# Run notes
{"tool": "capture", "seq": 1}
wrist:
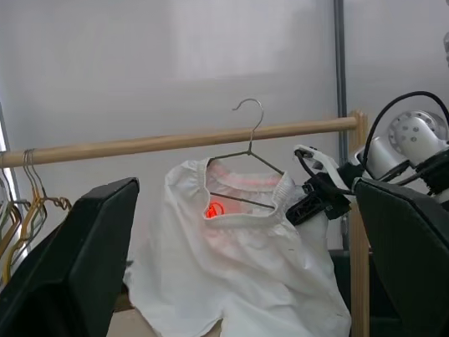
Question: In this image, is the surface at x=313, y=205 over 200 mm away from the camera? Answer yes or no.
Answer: Yes.

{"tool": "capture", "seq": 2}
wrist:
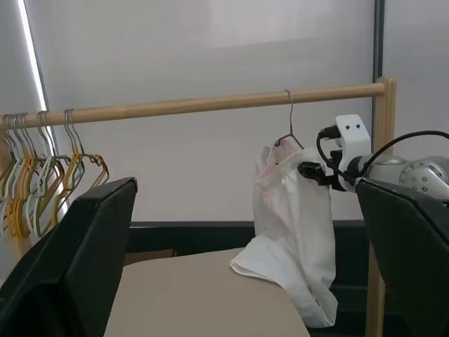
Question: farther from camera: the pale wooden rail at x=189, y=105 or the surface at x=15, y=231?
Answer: The pale wooden rail at x=189, y=105.

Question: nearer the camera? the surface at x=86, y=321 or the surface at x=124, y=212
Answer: The surface at x=86, y=321.

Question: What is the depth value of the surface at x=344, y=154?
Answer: Roughly 490 mm.

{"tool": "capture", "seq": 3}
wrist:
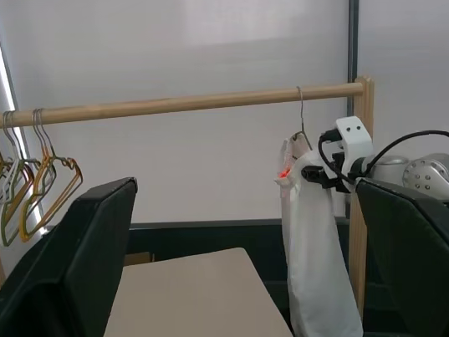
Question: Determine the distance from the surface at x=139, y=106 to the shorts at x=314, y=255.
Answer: Roughly 437 mm.

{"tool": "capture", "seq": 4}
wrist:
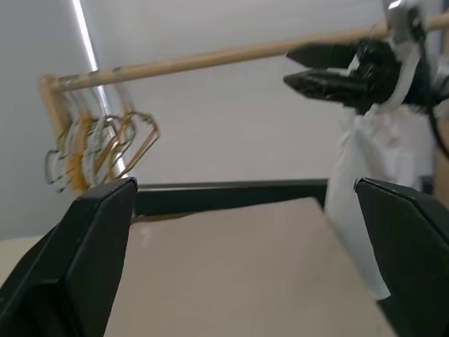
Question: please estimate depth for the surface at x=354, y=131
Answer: Roughly 473 mm.

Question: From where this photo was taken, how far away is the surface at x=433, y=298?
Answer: Roughly 71 mm.

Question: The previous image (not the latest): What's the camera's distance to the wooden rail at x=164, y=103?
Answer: Roughly 660 mm.

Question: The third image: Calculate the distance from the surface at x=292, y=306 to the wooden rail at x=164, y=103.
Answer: Roughly 462 mm.

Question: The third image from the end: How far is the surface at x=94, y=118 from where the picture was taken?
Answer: Roughly 643 mm.

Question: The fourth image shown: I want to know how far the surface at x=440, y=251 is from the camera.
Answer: Roughly 70 mm.

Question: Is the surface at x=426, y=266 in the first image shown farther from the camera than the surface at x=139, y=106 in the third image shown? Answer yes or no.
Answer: No.

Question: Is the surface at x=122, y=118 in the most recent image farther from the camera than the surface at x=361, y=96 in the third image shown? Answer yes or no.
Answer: Yes.

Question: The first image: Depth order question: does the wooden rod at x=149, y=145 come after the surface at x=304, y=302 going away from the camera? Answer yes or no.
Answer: Yes.

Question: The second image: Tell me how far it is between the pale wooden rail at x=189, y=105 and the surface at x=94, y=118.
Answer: Roughly 190 mm.

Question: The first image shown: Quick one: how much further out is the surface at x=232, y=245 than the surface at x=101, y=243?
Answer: Roughly 505 mm.

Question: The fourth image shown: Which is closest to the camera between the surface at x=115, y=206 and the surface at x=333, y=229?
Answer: The surface at x=115, y=206.

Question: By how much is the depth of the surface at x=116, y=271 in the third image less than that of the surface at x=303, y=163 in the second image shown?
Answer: 503 mm.

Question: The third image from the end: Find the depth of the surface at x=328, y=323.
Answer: Roughly 638 mm.

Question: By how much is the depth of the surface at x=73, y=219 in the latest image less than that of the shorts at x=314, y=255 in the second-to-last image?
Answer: 528 mm.

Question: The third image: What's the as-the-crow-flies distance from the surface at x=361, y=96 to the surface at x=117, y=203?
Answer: Roughly 592 mm.

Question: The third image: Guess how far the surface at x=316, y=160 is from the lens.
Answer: Roughly 557 mm.

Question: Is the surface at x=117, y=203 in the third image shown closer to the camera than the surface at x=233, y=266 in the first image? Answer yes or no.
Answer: Yes.

